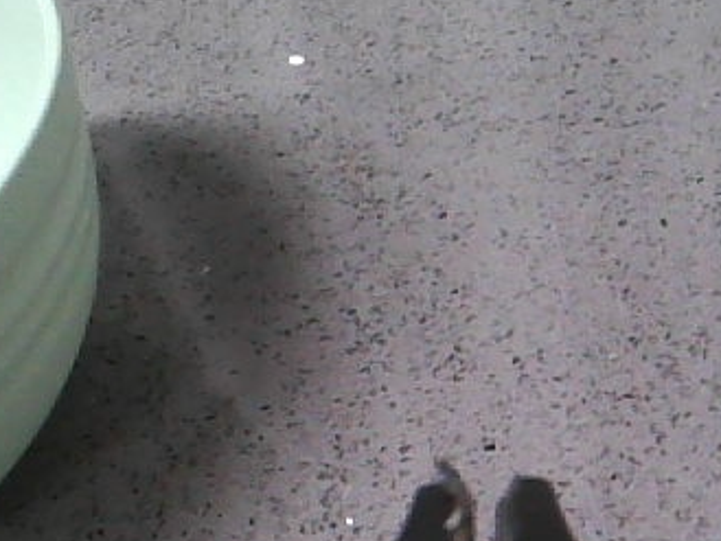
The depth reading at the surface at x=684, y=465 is 0.240 m.
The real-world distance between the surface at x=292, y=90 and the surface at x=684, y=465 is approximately 0.198 m.
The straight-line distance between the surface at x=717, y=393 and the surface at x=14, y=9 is 0.193 m.
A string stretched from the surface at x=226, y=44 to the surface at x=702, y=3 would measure 0.173 m.
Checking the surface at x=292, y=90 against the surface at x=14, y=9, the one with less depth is the surface at x=14, y=9.
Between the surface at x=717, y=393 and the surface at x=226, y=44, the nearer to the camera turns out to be the surface at x=717, y=393.
